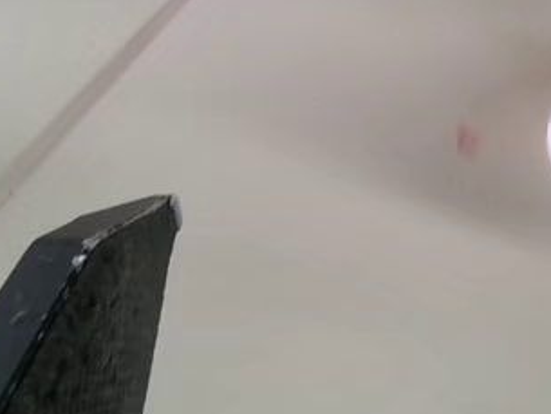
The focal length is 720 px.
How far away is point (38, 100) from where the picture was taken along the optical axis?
0.871 feet

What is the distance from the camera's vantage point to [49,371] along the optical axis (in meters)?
0.07

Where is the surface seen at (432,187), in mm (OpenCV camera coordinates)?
(56, -7, 249)

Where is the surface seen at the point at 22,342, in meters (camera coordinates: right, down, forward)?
(-0.022, 0.012, 0.065)

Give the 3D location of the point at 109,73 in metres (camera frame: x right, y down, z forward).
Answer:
(-0.062, -0.051, 0.276)

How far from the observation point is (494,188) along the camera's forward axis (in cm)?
25.0

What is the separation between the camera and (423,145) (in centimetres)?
26.1

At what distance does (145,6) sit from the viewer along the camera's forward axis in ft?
0.99

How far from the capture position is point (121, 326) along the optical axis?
8.1 centimetres

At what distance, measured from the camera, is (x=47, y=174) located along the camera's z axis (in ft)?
0.80

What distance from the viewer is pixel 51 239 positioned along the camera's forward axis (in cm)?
7.9

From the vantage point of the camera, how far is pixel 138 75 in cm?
27.6
